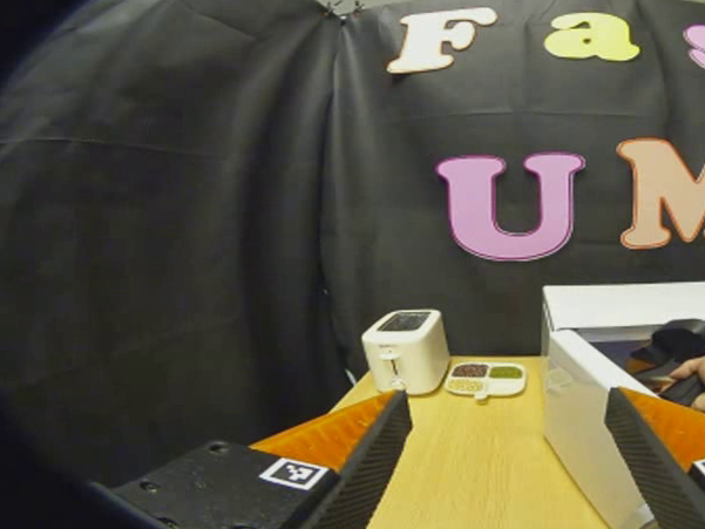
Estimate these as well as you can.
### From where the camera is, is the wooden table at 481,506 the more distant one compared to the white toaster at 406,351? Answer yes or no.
no

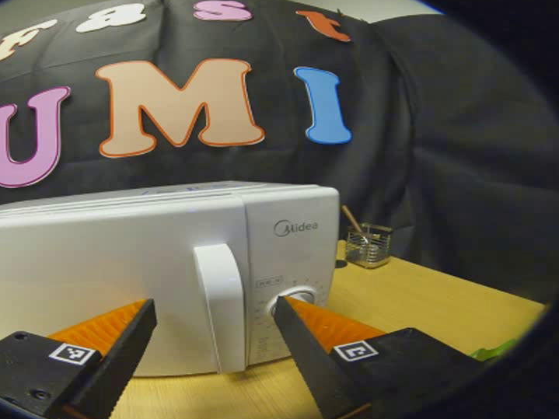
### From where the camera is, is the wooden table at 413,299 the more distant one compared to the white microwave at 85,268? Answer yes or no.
yes

